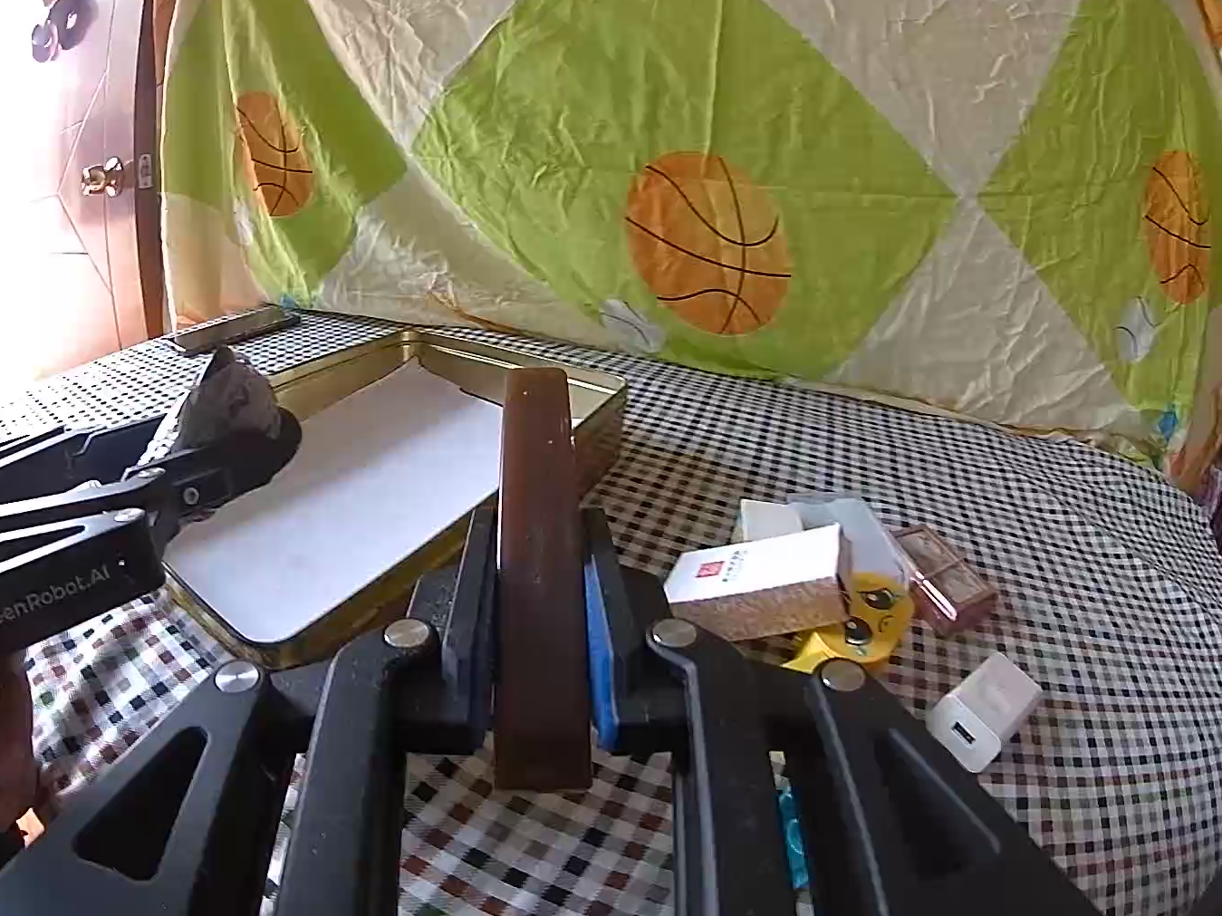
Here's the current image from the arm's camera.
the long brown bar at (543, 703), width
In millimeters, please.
15 mm
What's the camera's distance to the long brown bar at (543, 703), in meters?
0.081 m
